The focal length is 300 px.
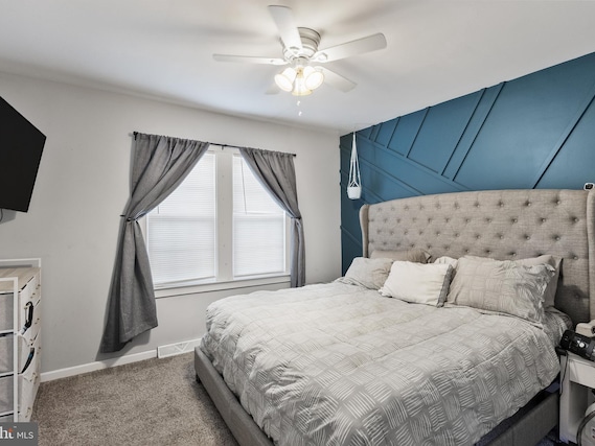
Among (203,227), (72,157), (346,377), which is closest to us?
(346,377)

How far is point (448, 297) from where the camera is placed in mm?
2423

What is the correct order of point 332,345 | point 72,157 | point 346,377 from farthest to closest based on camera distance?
point 72,157 > point 332,345 > point 346,377

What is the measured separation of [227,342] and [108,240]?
5.62 feet

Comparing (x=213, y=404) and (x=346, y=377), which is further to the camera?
(x=213, y=404)

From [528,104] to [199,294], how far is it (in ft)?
11.7

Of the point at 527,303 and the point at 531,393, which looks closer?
the point at 531,393

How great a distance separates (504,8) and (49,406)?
3.99 metres

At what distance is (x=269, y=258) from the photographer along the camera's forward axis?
3.85 m

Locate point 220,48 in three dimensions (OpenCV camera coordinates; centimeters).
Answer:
(-55, -124, 217)

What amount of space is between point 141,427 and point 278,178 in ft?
8.84

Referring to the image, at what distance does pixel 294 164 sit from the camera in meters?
3.96

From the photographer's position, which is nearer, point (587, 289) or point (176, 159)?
point (587, 289)

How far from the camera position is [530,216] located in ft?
7.76

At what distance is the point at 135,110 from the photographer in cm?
300

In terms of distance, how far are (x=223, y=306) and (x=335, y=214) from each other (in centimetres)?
237

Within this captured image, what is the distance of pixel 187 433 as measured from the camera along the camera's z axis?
1937 millimetres

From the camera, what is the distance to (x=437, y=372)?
4.43 ft

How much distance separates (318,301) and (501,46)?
229cm

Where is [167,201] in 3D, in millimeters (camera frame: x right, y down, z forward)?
(-1360, -230, 3214)

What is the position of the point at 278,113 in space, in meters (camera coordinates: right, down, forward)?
(-0.21, -1.25, 3.47)

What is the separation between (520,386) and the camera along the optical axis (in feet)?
5.28

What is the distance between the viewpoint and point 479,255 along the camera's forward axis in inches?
106
